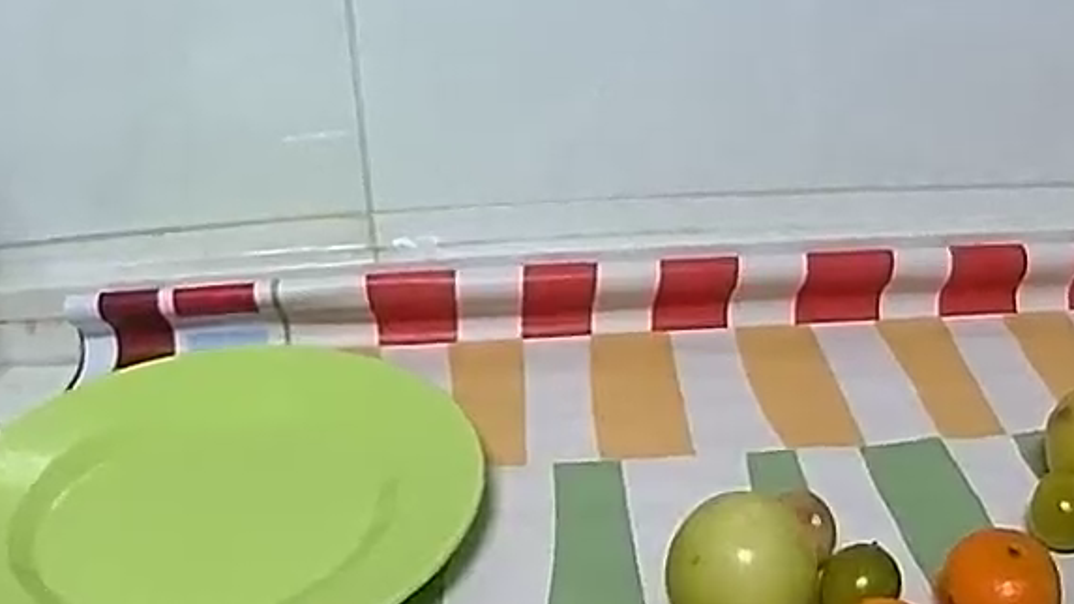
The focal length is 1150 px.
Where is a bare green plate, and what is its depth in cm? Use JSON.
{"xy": [205, 516], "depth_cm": 43.3}
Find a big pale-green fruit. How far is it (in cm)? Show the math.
Pixel: (739, 567)
Edge pixels: (663, 565), (820, 578)
Span in pixels = √((820 − 663)² + (578 − 565)²) = 158 px
Physical span ≈ 5.0 cm
Distance from the camera = focal length × physical span / span in pixels = 1150 × 5.0 / 158 = 36.4 cm
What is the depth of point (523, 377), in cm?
52.8
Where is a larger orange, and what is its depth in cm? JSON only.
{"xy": [998, 586], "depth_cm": 33.6}
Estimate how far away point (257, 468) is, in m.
0.46
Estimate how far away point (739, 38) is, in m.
0.52
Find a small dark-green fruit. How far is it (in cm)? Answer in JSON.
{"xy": [861, 582], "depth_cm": 35.3}
